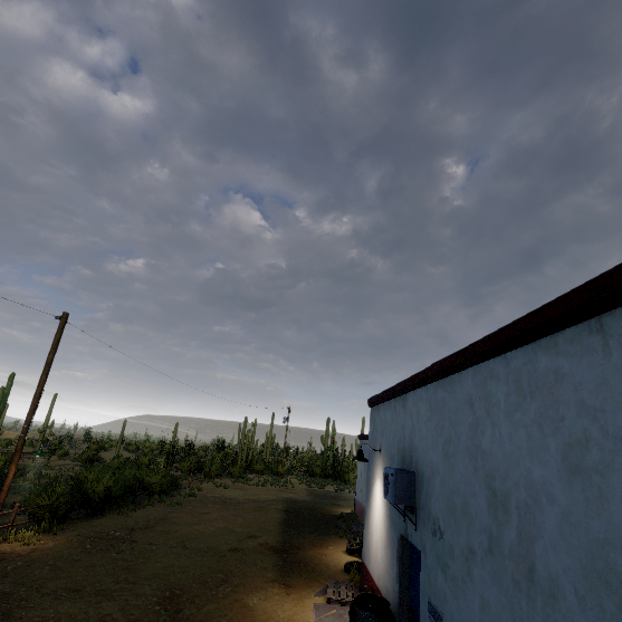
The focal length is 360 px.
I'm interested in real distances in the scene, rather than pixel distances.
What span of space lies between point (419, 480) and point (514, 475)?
2.85 m

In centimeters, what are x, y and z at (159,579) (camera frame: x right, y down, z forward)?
(-380, 680, 893)

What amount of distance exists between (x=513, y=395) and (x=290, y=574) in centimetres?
961

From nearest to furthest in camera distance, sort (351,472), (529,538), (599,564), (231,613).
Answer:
(599,564) < (529,538) < (231,613) < (351,472)

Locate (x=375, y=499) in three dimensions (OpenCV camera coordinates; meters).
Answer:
(1.65, 4.79, 8.75)

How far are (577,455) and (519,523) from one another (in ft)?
3.45

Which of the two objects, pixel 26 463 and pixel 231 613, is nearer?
pixel 231 613

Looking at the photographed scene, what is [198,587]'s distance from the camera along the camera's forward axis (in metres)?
8.59

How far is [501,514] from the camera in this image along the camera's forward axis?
350 cm

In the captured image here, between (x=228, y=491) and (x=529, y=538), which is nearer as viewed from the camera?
(x=529, y=538)

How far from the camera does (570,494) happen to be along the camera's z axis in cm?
267

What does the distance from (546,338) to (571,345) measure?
1.05 ft

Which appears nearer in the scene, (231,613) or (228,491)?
(231,613)

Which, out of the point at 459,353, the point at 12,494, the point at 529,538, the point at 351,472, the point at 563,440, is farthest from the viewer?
the point at 351,472

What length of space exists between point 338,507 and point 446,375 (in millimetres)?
20129

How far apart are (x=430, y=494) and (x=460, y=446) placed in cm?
132

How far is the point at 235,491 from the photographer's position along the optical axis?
25855 millimetres

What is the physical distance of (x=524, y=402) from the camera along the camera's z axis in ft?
11.1

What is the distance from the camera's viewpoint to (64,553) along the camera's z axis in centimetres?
1045

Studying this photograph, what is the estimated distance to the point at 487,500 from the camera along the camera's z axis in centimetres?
380

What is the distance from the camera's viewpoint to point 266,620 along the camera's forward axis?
7.44 metres

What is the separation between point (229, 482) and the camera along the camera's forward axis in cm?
3044

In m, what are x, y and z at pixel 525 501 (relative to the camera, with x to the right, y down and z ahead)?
(2.00, 1.79, 3.17)
